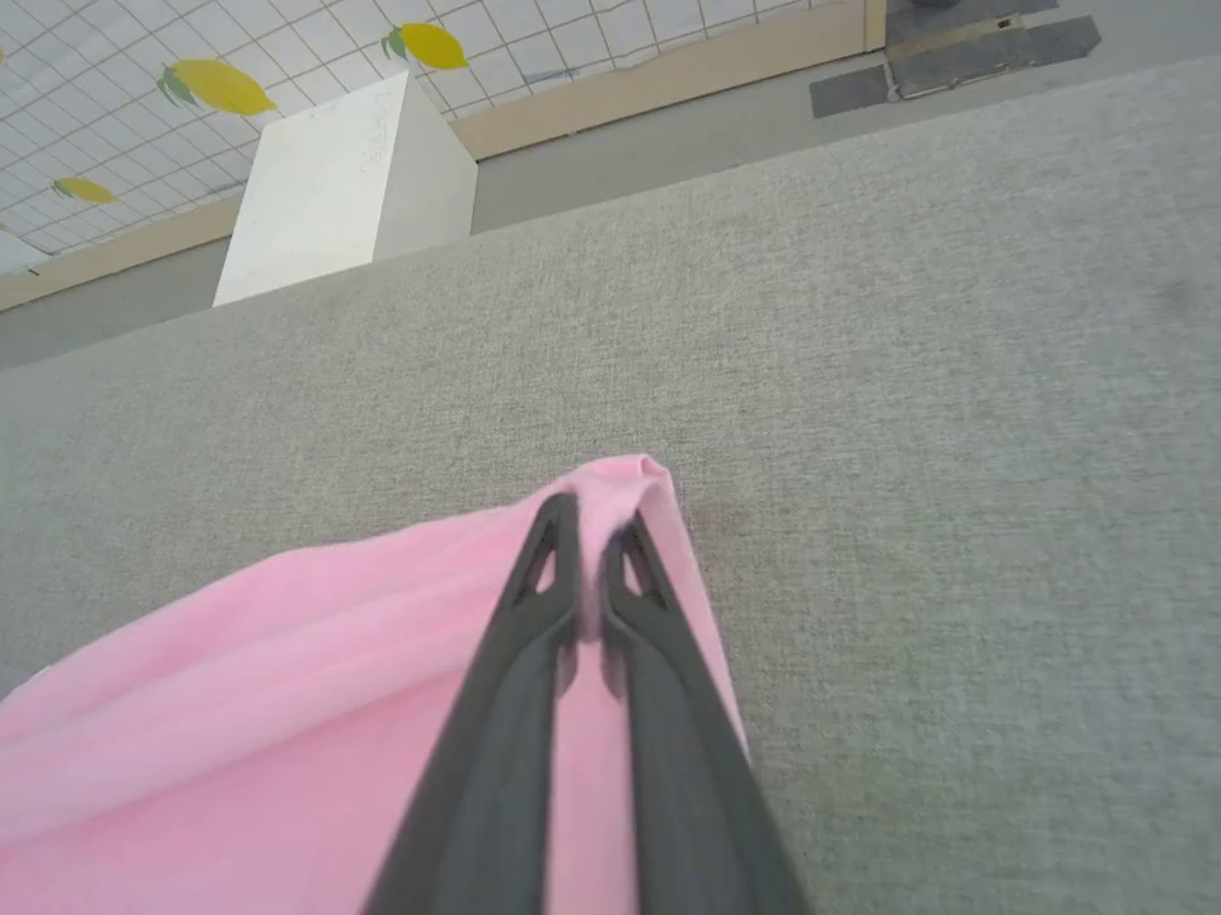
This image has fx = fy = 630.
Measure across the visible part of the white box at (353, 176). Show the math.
Physical span ≈ 26.5 cm
Edge pixels: (240, 208), (463, 147)
Span in pixels = √((463 - 240)² + (208 - 147)²) = 231 px
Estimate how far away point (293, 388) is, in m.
0.248
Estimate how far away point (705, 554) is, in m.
0.159
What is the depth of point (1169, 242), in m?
0.146
